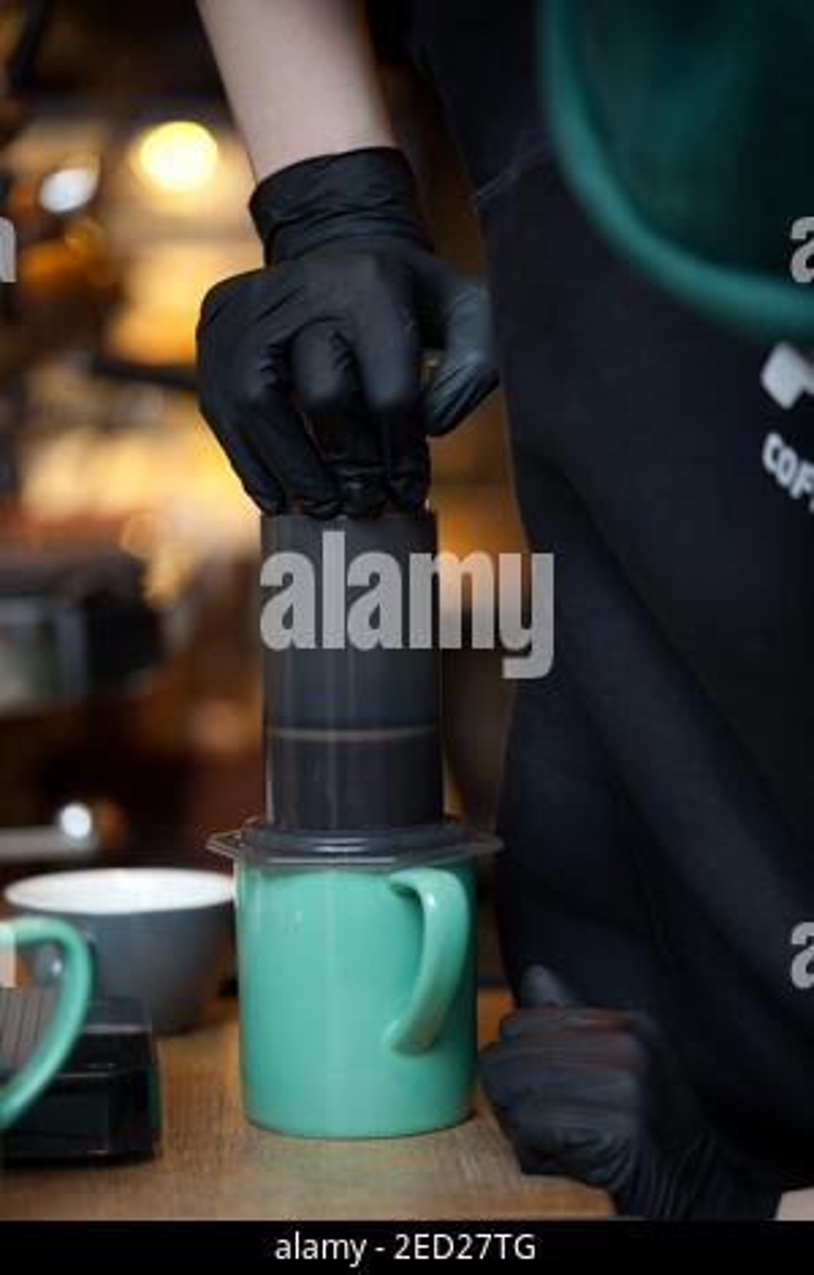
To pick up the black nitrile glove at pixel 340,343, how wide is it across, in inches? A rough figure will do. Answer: 4 in
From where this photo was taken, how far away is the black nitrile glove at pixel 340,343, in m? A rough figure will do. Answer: Estimated at 1.18 m.
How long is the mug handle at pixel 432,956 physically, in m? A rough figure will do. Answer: It's 0.07 m long.
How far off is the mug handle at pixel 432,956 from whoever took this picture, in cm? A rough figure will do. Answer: That's 116 cm.
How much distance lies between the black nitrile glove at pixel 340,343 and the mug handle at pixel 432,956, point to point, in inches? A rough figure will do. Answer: 9 in or so.
